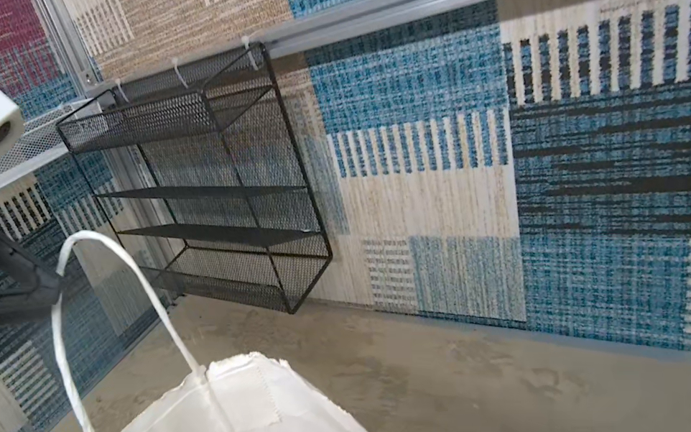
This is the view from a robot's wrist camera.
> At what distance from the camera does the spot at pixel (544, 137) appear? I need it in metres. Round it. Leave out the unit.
0.57
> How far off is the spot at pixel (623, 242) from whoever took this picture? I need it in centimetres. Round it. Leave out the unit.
59
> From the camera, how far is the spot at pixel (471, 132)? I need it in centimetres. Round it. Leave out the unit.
60
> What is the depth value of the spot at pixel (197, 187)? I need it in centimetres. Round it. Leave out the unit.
76
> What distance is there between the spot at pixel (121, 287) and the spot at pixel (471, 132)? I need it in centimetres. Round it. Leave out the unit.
66
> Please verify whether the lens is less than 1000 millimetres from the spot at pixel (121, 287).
Yes
